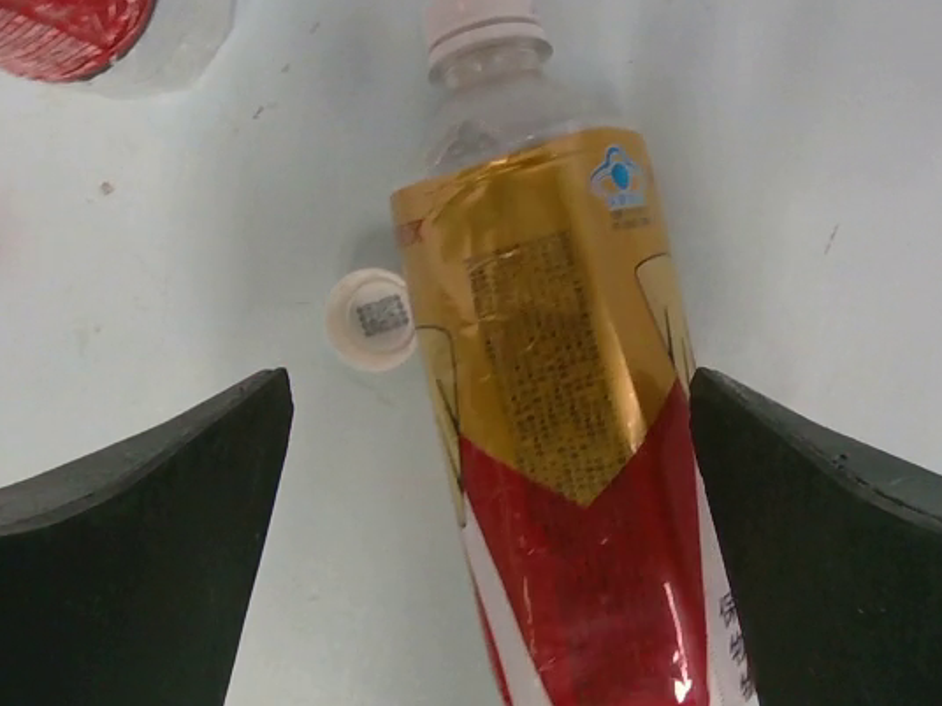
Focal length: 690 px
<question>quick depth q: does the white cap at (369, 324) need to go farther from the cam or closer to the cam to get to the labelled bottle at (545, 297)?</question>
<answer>Closer.</answer>
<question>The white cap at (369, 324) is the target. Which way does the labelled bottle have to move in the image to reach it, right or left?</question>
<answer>Left.</answer>
